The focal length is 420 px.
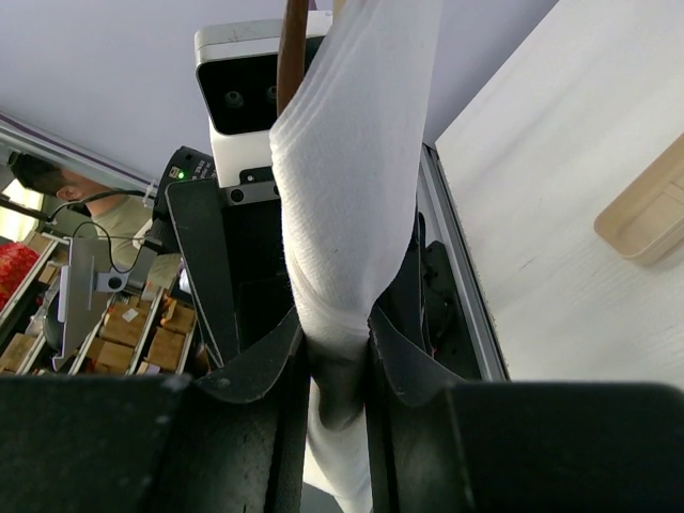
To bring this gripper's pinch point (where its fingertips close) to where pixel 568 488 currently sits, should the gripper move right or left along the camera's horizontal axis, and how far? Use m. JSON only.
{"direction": "right", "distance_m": 0.020}

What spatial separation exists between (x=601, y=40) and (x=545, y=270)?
0.237 m

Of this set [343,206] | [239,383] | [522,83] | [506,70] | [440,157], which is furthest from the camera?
[440,157]

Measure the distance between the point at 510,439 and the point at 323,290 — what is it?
71 mm

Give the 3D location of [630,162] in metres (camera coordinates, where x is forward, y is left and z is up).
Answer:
(0.323, -0.223, 0.073)

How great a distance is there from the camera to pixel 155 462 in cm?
3.8

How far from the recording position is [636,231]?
11.50 inches

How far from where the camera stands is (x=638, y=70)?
1.144 feet

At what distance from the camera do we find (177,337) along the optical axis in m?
3.105

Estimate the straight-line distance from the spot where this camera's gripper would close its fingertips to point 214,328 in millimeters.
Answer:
48

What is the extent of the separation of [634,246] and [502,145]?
0.222m

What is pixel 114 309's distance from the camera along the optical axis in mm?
2985

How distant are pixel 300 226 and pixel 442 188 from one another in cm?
47.9

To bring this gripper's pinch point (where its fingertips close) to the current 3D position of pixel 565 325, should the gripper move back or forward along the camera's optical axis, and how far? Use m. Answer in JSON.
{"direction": "forward", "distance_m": 0.170}

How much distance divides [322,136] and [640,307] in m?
0.281

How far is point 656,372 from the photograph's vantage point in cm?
25.5

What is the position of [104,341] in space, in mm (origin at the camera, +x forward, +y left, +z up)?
(2830, 1632, -582)

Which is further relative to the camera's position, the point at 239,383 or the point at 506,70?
the point at 506,70

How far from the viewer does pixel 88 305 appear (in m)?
0.698

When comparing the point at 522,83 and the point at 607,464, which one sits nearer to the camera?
the point at 607,464

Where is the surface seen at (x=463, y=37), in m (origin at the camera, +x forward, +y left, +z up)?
(0.547, -0.158, 0.287)

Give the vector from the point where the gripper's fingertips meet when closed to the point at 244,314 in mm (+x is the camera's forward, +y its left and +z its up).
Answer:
(21, 38, -6)

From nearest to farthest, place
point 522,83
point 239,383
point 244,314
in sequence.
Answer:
1. point 239,383
2. point 244,314
3. point 522,83

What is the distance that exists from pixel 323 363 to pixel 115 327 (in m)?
3.253

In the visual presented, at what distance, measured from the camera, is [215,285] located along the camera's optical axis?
0.164m

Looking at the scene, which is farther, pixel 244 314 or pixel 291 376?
pixel 244 314

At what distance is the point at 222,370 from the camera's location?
8.5 centimetres
